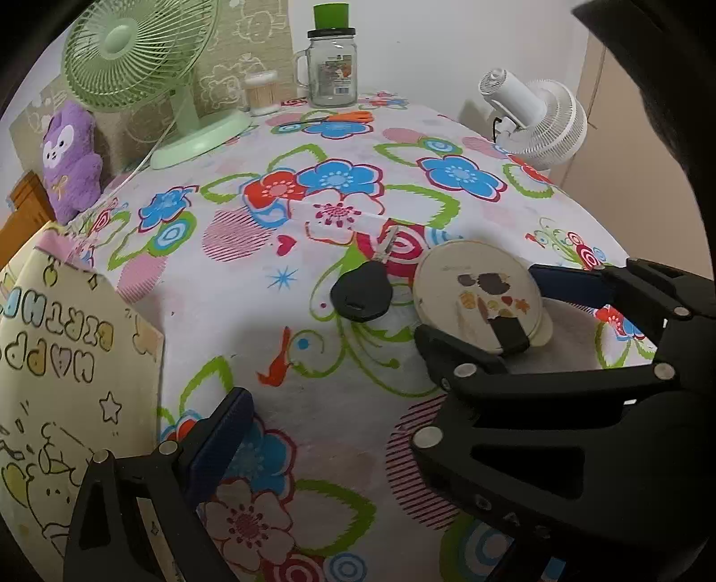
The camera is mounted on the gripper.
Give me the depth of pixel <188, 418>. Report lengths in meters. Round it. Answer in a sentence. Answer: In this image, the depth of pixel <188, 418> is roughly 0.11 meters.
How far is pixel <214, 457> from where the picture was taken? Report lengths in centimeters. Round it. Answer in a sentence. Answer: In this image, the depth of pixel <214, 457> is roughly 7 centimeters.
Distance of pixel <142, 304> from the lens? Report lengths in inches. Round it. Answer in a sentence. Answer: The estimated depth of pixel <142, 304> from the camera is 6 inches.
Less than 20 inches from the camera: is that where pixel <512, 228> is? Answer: yes
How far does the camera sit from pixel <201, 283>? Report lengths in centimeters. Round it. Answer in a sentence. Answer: The z-distance from the camera to pixel <201, 283> is 15 centimeters.
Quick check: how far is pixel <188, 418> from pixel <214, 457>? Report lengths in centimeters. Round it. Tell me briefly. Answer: Straight-line distance, pixel <188, 418> to pixel <214, 457>: 5 centimeters.
